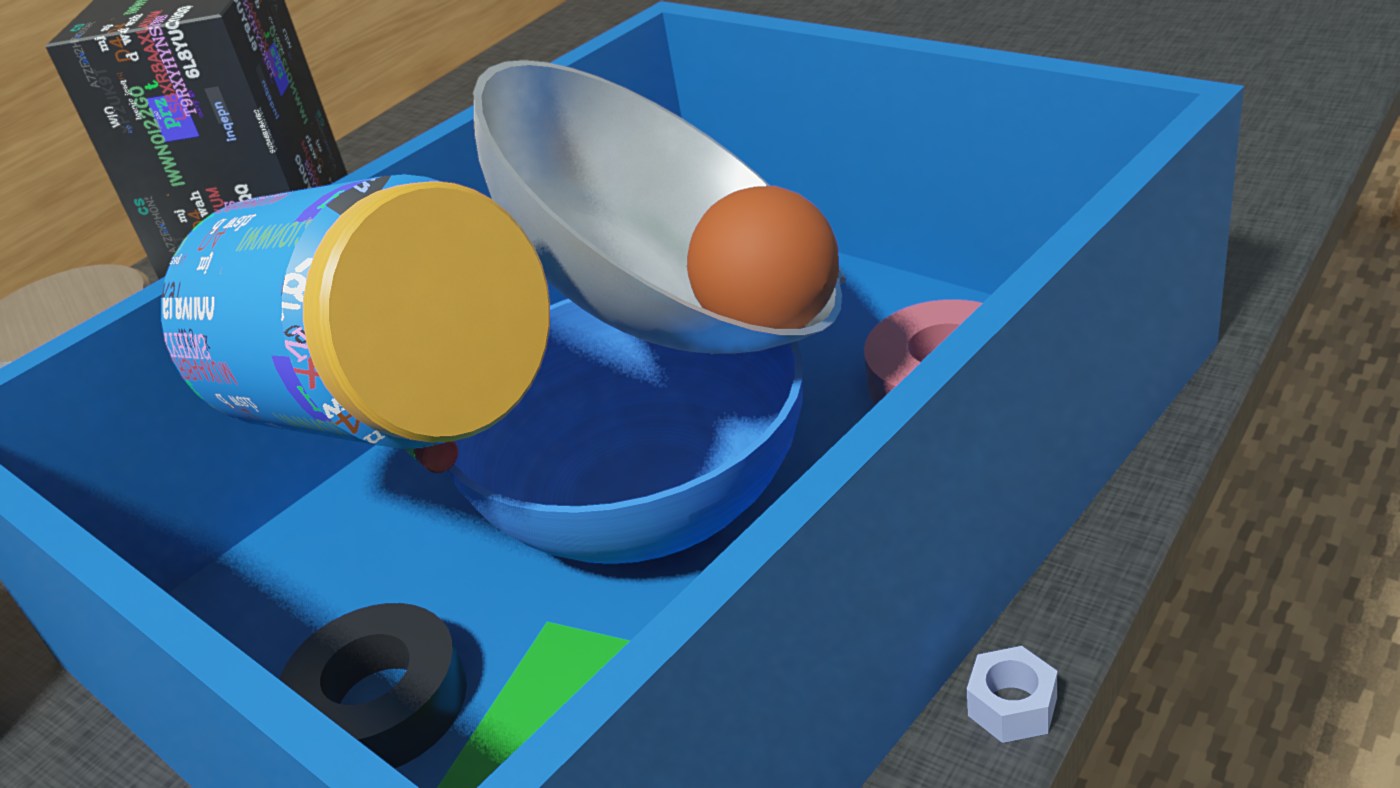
how much farther is the bowl at (631,443) compared to the ball at (763,258) approx. 102 millimetres
I want the one farther from the camera, the point at (1348,170) or the point at (1236,119). the point at (1348,170)
How far does the point at (1182,282) lie from the point of view of this shot? approx. 486 millimetres
When you look at this photo, can you tell me which of the two, the point at (530,666) or the point at (790,136), is positioned farther away from the camera that took it? the point at (790,136)
How far is the point at (497,557) from me, looking through this camera? approx. 505 millimetres
Estimate the distance from the camera to the point at (914,75). approx. 557 millimetres
The point at (914,75) from the ball at (763,258), distance? approx. 165 millimetres
From the point at (530,666), how far is the bowl at (631,443)? approx. 126 millimetres
